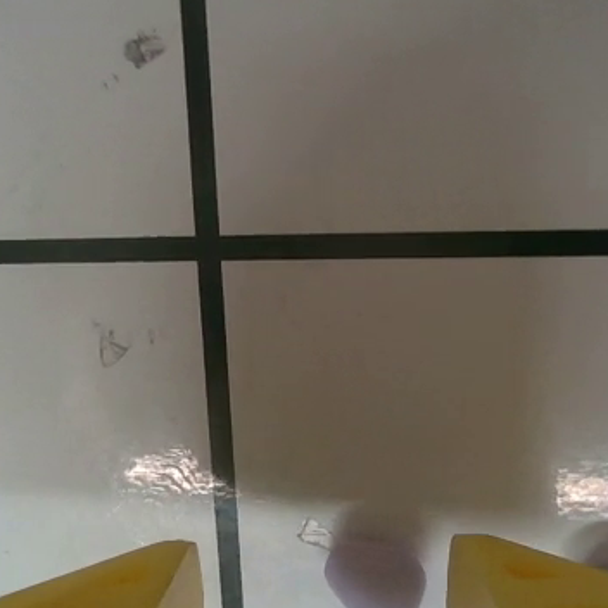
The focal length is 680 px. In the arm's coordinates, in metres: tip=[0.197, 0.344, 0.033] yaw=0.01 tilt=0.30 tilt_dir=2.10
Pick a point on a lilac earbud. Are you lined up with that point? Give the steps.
Lilac earbud: at (375, 577)
Where the gripper would land: (342, 497)
Offset right in the image ≈ 0.005 m
Offset up in the image ≈ -0.015 m
Image right, in the arm's axes = (cos(yaw), sin(yaw)) = (cos(0.01), sin(0.01)) = (1.000, 0.010)
Image up, in the arm's axes = (-sin(yaw), cos(yaw)) = (-0.010, 1.000)
Move = offset right · image right + offset up · image up = 0.005 · (1.000, 0.010) + (-0.015) · (-0.010, 1.000) = (0.005, -0.015) m
New position = tip + move = (0.197, 0.344) + (0.005, -0.015) = (0.202, 0.329) m
Distance to move = √(0.005² + (-0.015)²) = 0.016 m
Lined up (within 0.02 m)? 0.016 < 0.02, so yes
